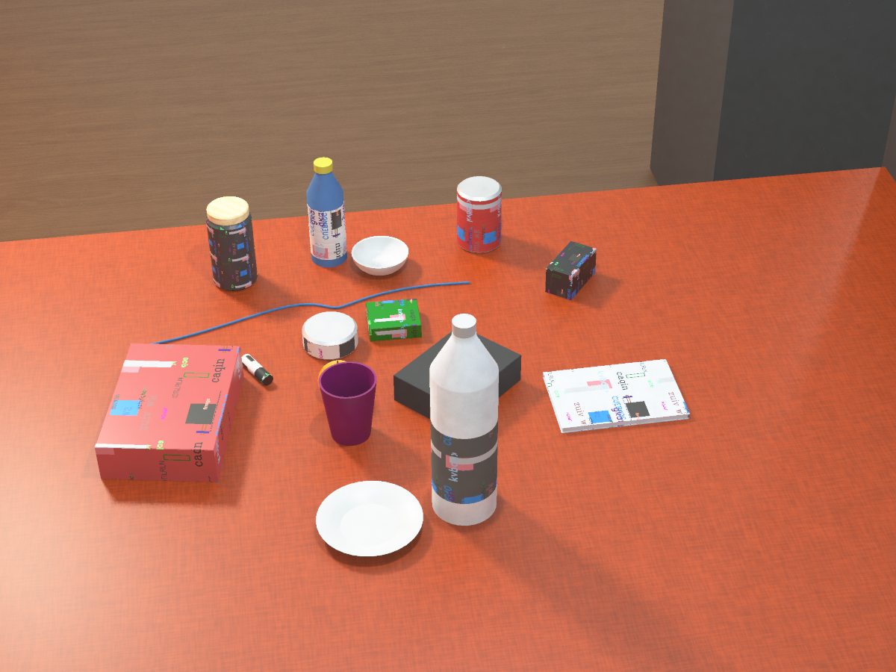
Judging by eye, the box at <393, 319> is 8 ft from the camera.
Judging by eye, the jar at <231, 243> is 8 ft from the camera.
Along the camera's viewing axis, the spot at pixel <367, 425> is 7 ft out.
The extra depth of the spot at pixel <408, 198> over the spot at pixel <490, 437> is 6 ft.
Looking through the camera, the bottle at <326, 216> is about 8 ft away.
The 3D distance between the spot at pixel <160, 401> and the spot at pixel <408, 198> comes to 6 ft.
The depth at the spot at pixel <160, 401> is 7 ft.
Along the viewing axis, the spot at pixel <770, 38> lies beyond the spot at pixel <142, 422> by 4 ft.
